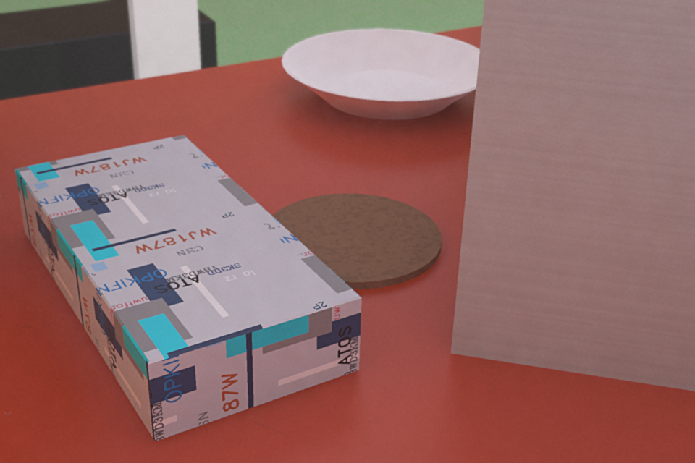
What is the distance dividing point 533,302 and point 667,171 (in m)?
0.08

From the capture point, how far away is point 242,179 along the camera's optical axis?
0.56 metres

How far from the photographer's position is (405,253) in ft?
1.58

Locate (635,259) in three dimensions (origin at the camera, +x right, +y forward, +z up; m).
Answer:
(0.112, 0.375, -0.011)

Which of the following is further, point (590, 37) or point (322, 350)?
point (322, 350)

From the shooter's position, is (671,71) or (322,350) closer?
(671,71)

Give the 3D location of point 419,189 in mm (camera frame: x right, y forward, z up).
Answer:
(41, 552, 24)

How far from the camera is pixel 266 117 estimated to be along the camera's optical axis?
2.091ft

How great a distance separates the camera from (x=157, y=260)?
405mm

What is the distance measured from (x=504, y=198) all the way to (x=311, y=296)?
8.5 cm

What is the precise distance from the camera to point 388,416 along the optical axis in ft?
1.24

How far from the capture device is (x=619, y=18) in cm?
33.3

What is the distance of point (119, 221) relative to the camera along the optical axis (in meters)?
0.43

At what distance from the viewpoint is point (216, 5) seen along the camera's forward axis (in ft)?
12.26

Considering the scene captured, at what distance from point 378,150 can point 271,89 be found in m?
0.12

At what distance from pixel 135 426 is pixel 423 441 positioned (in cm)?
11.0

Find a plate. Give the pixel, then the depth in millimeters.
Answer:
[385, 71], 708 millimeters

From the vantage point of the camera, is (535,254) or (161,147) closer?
(535,254)
